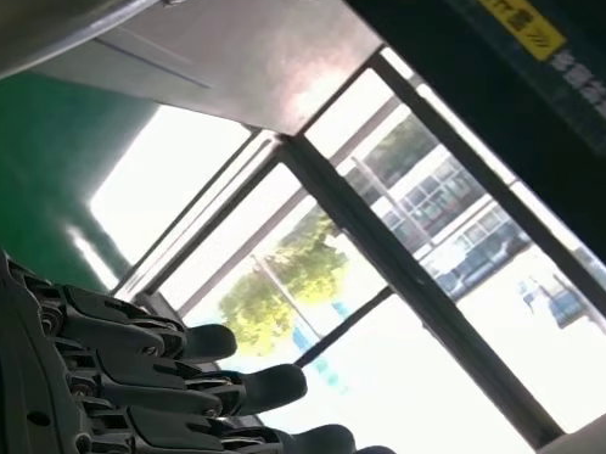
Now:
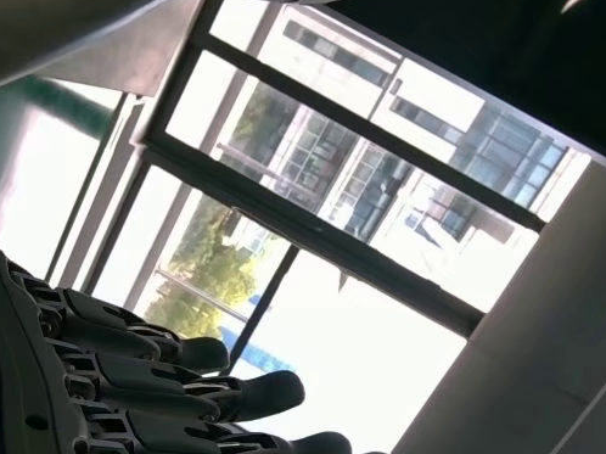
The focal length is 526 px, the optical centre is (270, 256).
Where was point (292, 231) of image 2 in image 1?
[390, 270]
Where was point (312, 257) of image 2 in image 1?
[402, 304]
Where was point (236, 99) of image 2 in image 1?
[383, 121]
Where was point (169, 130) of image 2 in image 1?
[308, 135]
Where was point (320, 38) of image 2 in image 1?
hidden
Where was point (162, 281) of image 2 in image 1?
[251, 266]
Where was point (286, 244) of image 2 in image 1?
[381, 280]
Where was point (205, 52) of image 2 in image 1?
[369, 70]
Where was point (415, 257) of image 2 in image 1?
[510, 345]
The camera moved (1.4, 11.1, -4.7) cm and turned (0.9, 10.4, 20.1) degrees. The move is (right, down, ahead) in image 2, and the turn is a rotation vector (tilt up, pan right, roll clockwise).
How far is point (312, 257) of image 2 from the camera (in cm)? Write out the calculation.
Match in image 1: (402, 304)
Lens distortion: small
Corrected for the turn = (402, 304) rotated by (-0.9, -10.4, -20.1) degrees = (315, 280)
Parallax in y = 280 - 257 = 23 px
Pixels from centre = 280 - 256 = 24 px
Depth = (focal length * move down - pixels from centre * move ahead) / parallax = (526 * 11.1 - 24 * (-4.7)) / 23 = (5838.6 - (-112.8)) / 23 = 5951.4 / 23 = 258.8 cm
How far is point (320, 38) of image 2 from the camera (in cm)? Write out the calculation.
Match in image 1: hidden, so can't triangulate
Depth: about 238.0 cm
